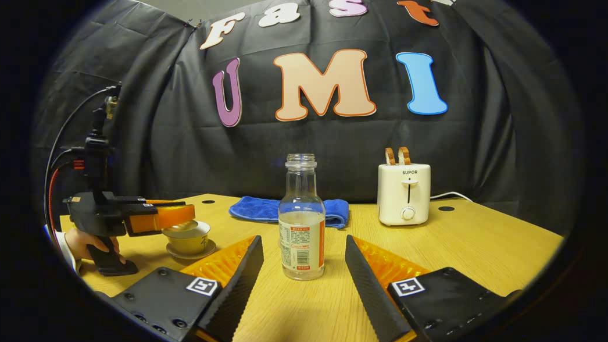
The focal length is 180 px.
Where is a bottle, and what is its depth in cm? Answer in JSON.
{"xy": [301, 210], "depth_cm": 20.3}
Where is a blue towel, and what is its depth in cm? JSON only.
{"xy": [252, 209], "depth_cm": 50.1}
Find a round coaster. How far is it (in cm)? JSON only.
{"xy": [208, 250], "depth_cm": 24.0}
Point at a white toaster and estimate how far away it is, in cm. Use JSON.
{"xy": [404, 189], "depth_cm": 36.5}
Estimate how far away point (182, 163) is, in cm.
84.1
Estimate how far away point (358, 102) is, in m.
0.603
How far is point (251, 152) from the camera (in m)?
0.728
